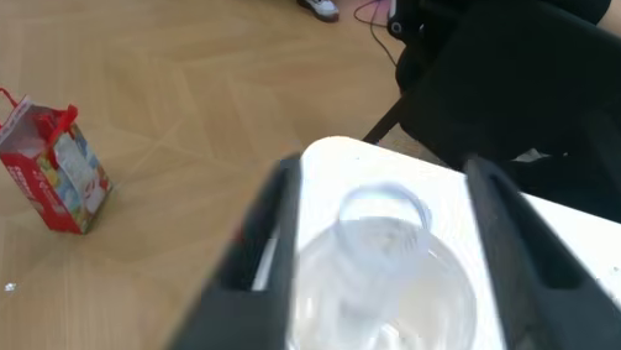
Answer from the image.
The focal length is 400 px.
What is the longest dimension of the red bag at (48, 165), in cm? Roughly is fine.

Looks like 35 cm.

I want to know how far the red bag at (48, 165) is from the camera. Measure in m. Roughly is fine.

0.89 m or so.

